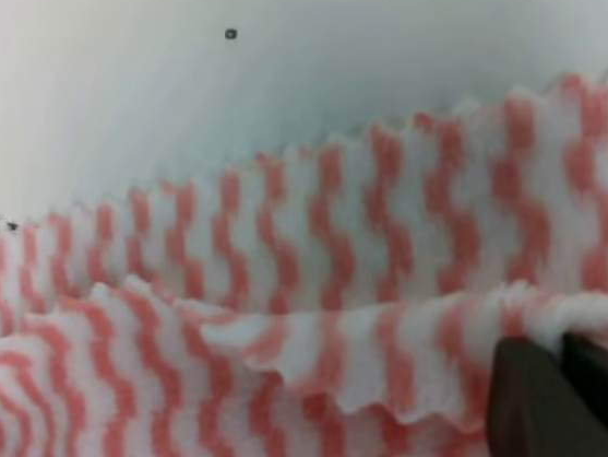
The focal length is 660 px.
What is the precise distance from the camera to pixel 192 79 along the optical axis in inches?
7.41

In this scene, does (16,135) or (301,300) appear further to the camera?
(16,135)

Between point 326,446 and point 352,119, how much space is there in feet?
0.26

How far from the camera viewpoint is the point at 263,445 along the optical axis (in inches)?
5.97

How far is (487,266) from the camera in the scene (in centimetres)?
14.0

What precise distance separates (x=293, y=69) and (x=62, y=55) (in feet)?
0.26

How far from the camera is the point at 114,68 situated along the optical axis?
20.0 cm

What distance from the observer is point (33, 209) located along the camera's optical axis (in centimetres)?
20.8

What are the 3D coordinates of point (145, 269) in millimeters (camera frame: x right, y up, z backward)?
(-44, -11, -182)

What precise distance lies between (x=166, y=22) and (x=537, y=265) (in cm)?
12.4

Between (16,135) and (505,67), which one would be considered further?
(16,135)

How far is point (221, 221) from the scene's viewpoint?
17.4cm

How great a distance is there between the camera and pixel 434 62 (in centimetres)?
16.2

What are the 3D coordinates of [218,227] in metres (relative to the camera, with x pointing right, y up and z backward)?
(-0.022, 0.000, -0.174)

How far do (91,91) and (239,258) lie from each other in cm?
7.7

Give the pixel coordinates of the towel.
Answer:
(274, 329)

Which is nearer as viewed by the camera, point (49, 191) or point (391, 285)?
point (391, 285)

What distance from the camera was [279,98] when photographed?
0.18 metres
